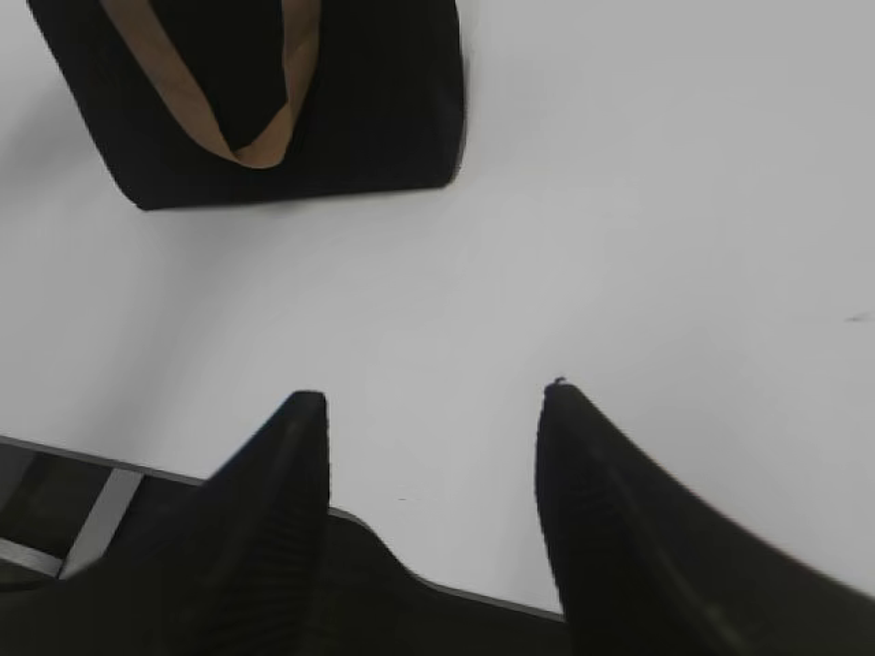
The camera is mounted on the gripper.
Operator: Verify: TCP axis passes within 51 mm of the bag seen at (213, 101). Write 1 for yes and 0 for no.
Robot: 0
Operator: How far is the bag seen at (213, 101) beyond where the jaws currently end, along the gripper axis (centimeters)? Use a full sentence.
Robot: Only counting the approach direction, the bag seen at (213, 101) is forward of the fingertip plane by 33 cm.
